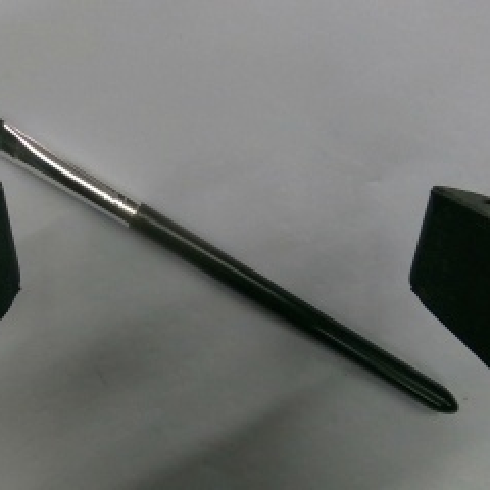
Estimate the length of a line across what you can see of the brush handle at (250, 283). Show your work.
Real size ≈ 10.4 cm
Edges: (137, 215), (457, 408)
Apparent size = √((457 − 137)² + (408 − 215)²) = 374 px
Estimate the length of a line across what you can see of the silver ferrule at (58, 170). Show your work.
Real size ≈ 4.0 cm
Edges: (1, 138), (135, 213)
Apparent size = √((135 − 1)² + (213 − 138)²) = 154 px
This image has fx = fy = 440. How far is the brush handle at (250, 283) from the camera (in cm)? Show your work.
Distance from the camera = focal length × real size ÷ apparent size = 440 × 10.4 ÷ 374 = 12.2 cm
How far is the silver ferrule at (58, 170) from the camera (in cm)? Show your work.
Distance from the camera = focal length × real size ÷ apparent size = 440 × 4.0 ÷ 154 = 11.4 cm
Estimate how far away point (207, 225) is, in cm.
11.9
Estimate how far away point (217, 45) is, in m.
0.118
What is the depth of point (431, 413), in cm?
12.3
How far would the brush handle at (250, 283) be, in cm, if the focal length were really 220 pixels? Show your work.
Distance from the camera = focal length × real size ÷ apparent size = 220 × 10.4 ÷ 374 = 6.1 cm
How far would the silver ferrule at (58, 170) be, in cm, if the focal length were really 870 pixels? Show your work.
Distance from the camera = focal length × real size ÷ apparent size = 870 × 4.0 ÷ 154 = 22.6 cm
